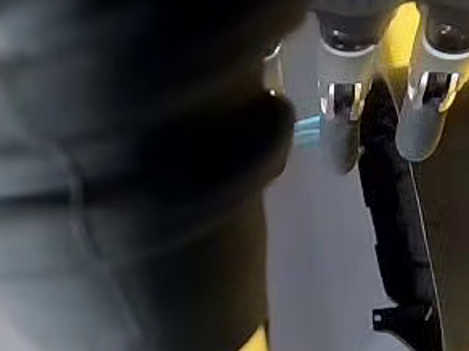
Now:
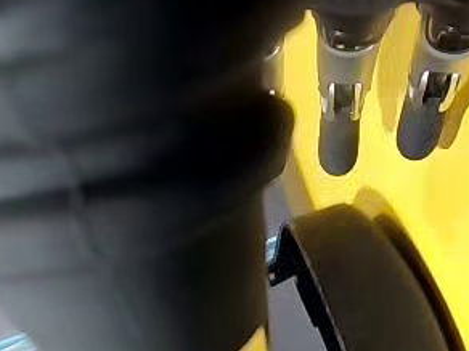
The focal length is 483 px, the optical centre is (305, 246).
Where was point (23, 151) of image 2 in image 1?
on the gripper
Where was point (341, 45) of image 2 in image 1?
on the gripper
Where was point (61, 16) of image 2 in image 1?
on the gripper
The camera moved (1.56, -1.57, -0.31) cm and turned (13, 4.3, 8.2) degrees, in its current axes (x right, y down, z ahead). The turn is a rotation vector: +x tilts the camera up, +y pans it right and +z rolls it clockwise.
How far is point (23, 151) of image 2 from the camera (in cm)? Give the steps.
In image 1: it moves with the camera, so can't triangulate
Estimated depth ~ 5.1 cm
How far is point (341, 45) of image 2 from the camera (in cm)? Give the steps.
In image 1: it moves with the camera, so can't triangulate
Estimated depth ~ 14.1 cm
